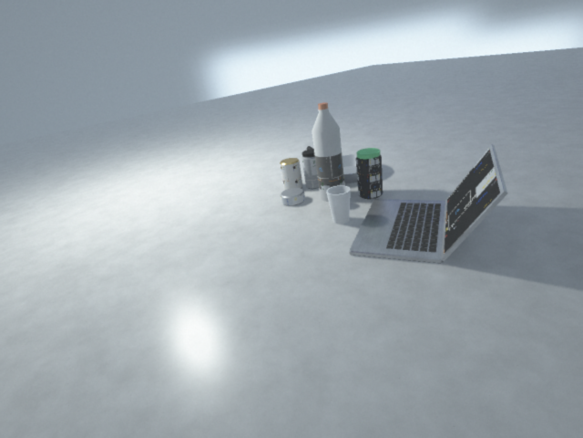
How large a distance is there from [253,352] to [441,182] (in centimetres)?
87.3

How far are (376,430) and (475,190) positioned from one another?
1.903ft

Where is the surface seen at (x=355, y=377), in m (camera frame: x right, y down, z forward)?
(0.100, 0.247, 0.539)

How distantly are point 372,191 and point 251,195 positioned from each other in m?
0.463

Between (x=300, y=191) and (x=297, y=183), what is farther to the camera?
(x=297, y=183)

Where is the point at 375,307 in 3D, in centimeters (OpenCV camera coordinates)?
(16.4, 17.2, 67.1)

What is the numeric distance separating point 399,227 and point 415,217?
70mm

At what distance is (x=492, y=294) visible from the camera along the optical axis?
2.152 ft

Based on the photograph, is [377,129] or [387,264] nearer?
[387,264]

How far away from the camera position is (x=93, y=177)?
1.975 metres

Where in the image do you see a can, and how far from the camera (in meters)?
(292, 196), 1.161 meters

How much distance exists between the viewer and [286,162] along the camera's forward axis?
125.9 cm

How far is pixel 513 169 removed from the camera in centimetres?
117.0

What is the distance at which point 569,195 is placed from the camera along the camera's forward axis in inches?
37.37

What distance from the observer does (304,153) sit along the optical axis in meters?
1.234

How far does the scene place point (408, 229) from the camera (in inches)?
35.16

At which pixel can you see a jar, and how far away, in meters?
(310, 169), 1.248 meters

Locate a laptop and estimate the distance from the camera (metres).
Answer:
(432, 219), 0.923 metres

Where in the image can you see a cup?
(339, 203)

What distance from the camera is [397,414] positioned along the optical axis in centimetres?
47.6

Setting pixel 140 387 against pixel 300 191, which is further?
pixel 300 191
